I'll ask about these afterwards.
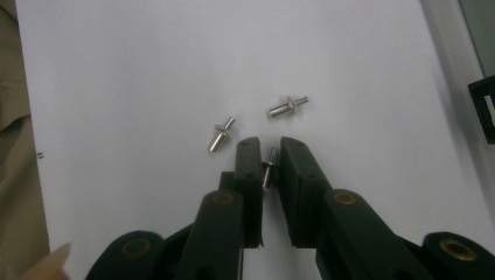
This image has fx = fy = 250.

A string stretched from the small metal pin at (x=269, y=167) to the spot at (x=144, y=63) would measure 3.0in.
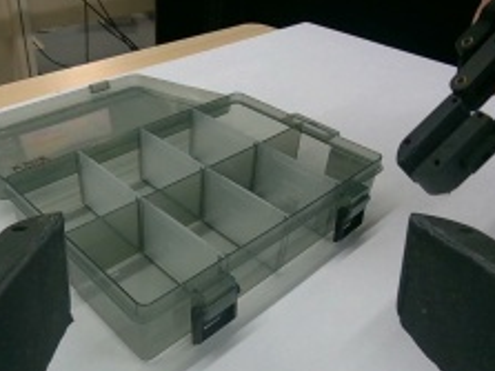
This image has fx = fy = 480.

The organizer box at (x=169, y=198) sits 13.3in from the camera.
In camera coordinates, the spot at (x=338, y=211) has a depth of 13.8in.
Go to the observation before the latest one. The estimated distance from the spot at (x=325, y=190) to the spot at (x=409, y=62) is 3.3in.
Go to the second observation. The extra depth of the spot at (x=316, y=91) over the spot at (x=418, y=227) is 19.5in.
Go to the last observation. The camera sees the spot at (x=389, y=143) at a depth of 19.1in.
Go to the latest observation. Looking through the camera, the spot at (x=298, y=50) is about 28.3in away.
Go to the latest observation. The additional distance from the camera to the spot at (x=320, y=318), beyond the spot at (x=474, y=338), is 7.6in.
